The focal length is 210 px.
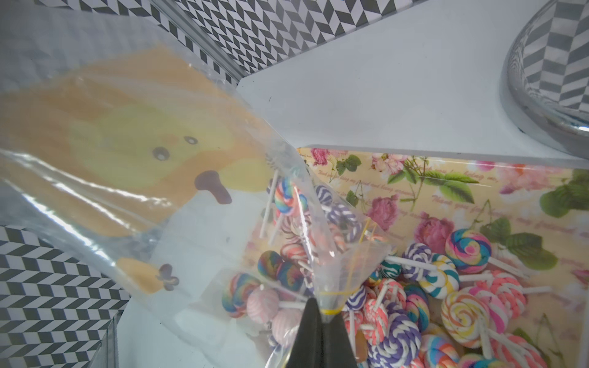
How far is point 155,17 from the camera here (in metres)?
0.51

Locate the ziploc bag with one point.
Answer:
(127, 191)

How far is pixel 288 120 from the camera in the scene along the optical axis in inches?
14.59

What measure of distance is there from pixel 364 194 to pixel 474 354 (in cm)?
13.1

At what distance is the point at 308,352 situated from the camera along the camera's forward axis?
63mm

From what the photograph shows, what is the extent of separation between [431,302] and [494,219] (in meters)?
0.07

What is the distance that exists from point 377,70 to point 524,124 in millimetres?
182

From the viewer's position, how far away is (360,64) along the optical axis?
0.31 metres

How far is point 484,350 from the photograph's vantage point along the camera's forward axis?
0.367 ft

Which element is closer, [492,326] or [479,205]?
[492,326]

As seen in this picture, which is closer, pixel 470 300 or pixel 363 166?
pixel 470 300

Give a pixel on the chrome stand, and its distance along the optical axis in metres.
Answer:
(548, 80), 0.135 metres

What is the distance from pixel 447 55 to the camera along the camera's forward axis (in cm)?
22.6

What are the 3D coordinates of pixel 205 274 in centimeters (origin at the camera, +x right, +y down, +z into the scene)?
(-5.4, 4.2, 11.1)

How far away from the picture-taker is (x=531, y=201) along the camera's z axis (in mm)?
133

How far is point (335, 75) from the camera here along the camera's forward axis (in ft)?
1.11

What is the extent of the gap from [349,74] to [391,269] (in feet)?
0.90

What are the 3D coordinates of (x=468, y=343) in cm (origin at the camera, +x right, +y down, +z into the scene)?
(9.3, 8.2, 11.8)
